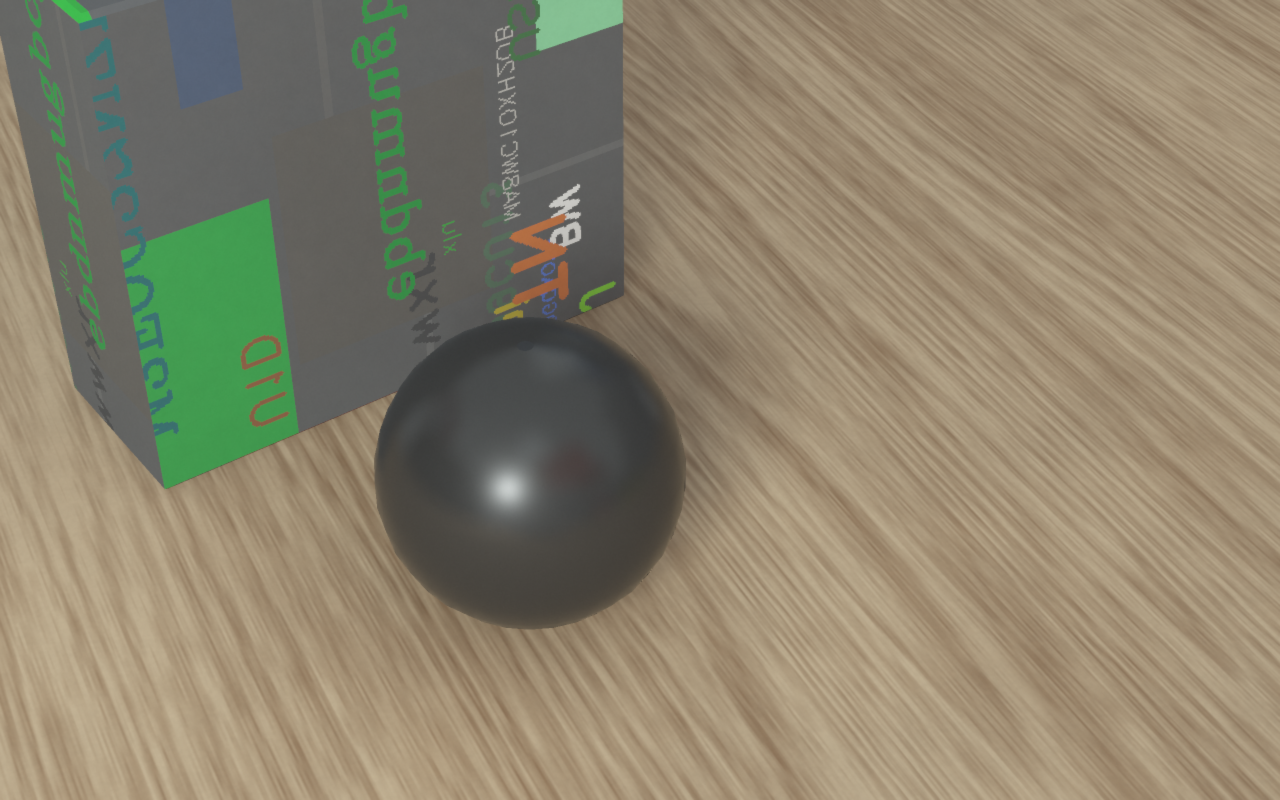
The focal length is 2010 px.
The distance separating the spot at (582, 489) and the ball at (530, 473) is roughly 0.7 centimetres.
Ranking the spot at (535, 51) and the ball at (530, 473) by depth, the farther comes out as the spot at (535, 51).
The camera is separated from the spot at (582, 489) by 23.9 centimetres.
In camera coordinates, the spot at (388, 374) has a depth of 30.1 centimetres.
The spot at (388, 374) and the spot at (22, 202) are 8.9 centimetres apart.
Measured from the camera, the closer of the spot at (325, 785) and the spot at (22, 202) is the spot at (325, 785).
